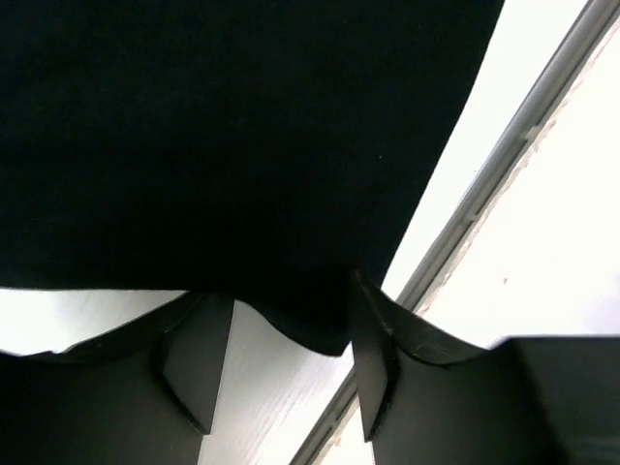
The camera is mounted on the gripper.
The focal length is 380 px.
Point column 62, row 18 is at a depth of 10cm.
The range from the camera to point column 485, row 225 is 21cm.
Between point column 89, row 192 and point column 262, row 439, the more distant from the lens is point column 262, row 439.
